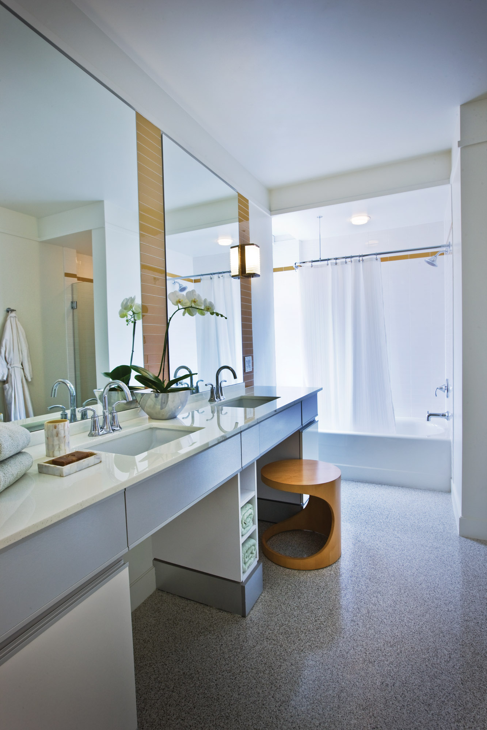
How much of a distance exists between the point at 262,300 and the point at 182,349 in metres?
1.36

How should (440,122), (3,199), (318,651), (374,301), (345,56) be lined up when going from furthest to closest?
(374,301) > (440,122) > (345,56) > (318,651) > (3,199)

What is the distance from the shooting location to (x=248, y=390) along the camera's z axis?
287cm

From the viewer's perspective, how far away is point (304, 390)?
2695mm

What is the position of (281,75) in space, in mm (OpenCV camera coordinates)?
(189, -1455, 1955)

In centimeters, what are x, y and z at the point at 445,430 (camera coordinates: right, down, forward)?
(194, 63, 374)

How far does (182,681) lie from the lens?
54.0 inches

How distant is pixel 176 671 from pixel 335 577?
0.91 m

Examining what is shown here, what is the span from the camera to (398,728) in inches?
46.6

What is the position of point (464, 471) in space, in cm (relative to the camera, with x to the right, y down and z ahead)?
(135, 65, 238)

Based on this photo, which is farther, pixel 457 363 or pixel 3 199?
pixel 457 363

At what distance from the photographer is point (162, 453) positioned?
1.18m

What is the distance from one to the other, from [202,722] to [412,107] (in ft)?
10.0

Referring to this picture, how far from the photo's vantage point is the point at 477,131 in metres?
2.25

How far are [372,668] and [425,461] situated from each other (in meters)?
1.98

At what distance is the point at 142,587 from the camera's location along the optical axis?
1.83 m

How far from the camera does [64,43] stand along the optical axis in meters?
1.45

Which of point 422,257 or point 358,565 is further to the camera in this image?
point 422,257

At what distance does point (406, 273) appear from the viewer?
414cm

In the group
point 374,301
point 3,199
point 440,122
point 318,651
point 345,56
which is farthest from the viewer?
point 374,301

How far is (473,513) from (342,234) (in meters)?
3.00

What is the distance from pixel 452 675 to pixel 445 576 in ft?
2.20

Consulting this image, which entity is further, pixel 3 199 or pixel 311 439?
pixel 311 439
